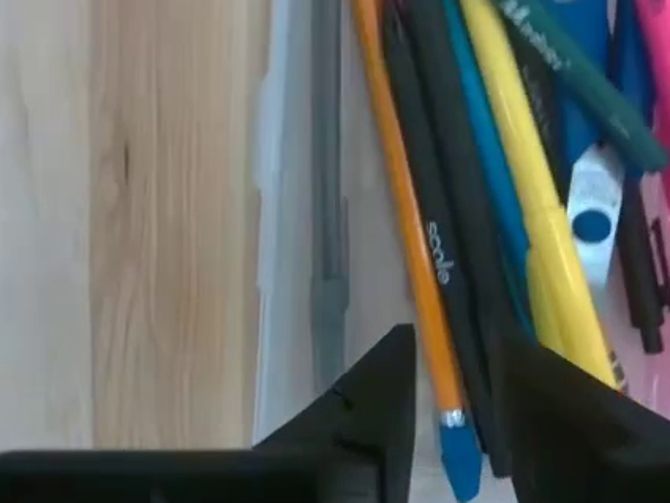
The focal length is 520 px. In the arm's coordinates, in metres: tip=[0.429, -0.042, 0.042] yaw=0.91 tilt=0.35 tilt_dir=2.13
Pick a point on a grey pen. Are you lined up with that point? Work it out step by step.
Grey pen: pixel (331, 290)
Going straight down, the gripper lands at: (423, 317)
Gap right in the image: about -0.027 m
Gap up in the image: about 0.007 m
Image right, in the arm's axes = (cos(yaw), sin(yaw)) = (cos(0.91), sin(0.91)) = (0.614, 0.790)
Image up, in the arm's axes = (-sin(yaw), cos(yaw)) = (-0.790, 0.614)
Move = gap right * image right + gap up * image up = -0.027 * (0.614, 0.790) + 0.007 * (-0.790, 0.614) = (-0.022, -0.017) m
Goal = tip + move = (0.429, -0.042) + (-0.022, -0.017) = (0.407, -0.059) m
Length of the move = sqrt((-0.022)^2 + (-0.017)^2) = 0.028 m
Lined up (within 0.02 m)? 0.028 >= 0.02, so no
